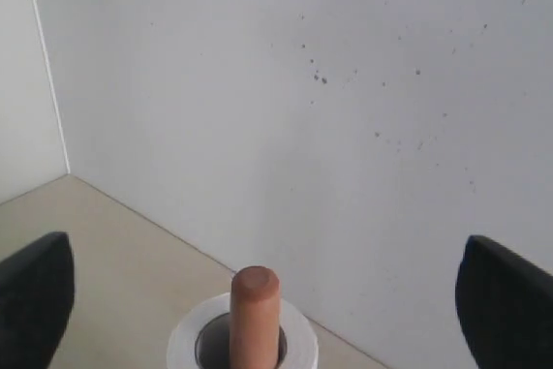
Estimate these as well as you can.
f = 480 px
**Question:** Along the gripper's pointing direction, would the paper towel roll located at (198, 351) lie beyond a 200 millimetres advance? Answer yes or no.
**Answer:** no

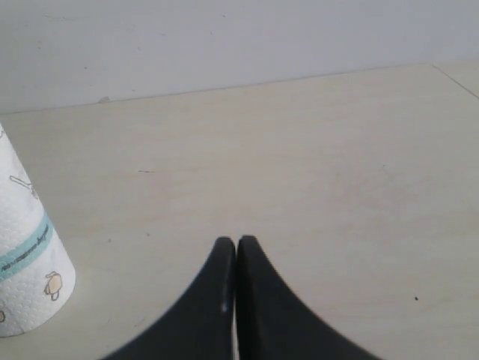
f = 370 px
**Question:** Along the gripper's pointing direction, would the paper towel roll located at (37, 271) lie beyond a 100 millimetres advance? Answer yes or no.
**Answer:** yes

